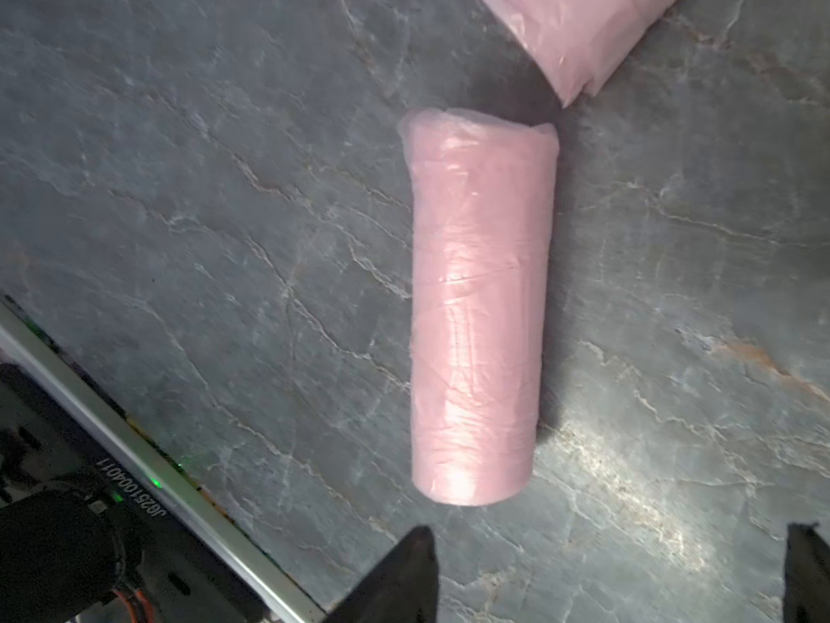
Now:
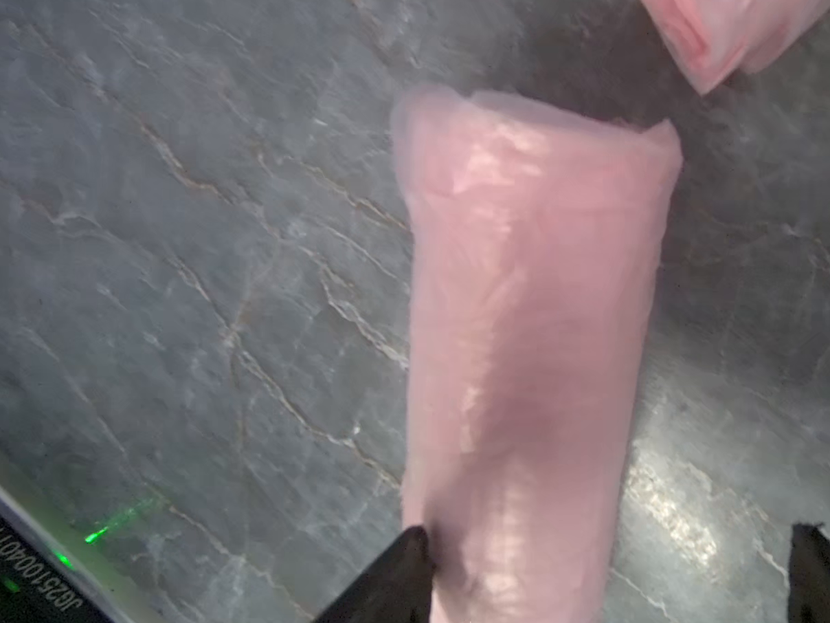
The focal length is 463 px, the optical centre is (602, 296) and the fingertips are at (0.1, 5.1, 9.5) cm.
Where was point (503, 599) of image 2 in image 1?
[474, 390]
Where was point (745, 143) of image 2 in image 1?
[601, 136]
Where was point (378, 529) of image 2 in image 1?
[388, 418]
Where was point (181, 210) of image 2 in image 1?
[255, 207]
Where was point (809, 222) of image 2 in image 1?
[641, 179]
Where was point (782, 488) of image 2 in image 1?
[647, 351]
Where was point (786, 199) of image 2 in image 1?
[627, 166]
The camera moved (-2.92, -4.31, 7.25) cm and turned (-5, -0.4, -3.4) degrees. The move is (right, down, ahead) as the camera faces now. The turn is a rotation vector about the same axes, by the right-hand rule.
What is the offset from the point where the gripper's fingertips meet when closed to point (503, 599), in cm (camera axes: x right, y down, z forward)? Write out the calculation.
Match in image 1: (474, 390)
Lens distortion: small
Corrected for the turn = (474, 390) rotated by (5, 0.4, 3.4) degrees = (475, 341)
Parallax in y = 341 - 599 = -258 px
Pixels from centre = 341 - 296 = 45 px
Depth = (focal length * move down - pixels from centre * move ahead) / parallax = (463 * (-4.31) - 45 * 7.25) / (-258) = (-1995.53 - 326.25) / (-258) = -2321.78 / (-258) = 9.0 cm
Right of the camera: about -1.9 cm
Down from the camera: about 5.5 cm
From the fingertips = (right, down, depth) - fingertips = (-1.9, 5.5, 9.0) - (0.1, 5.1, 9.5) = (-2.0, 0.4, -0.5) cm
Is that point where the fingertips would close? yes
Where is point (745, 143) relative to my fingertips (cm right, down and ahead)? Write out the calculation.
Match in image 1: (601, 136)
Lens distortion: small
Corrected for the turn = (601, 136) rotated by (5, 0.4, 3.4) degrees = (615, 90)
Parallax in x = 615 - 745 = -130 px
Pixels from centre = 615 - 602 = 13 px
Depth = (focal length * move right - pixels from centre * move ahead) / parallax = (463 * (-2.92) - 13 * 7.25) / (-130) = (-1351.96 - 94.25) / (-130) = -1446.21 / (-130) = 11.1 cm
Right of the camera: about 3.4 cm
Down from the camera: about -3.4 cm
From the fingertips = (right, down, depth) - fingertips = (3.4, -3.4, 11.1) - (0.1, 5.1, 9.5) = (3.3, -8.5, 1.6) cm
Is that point where the fingertips would close? no
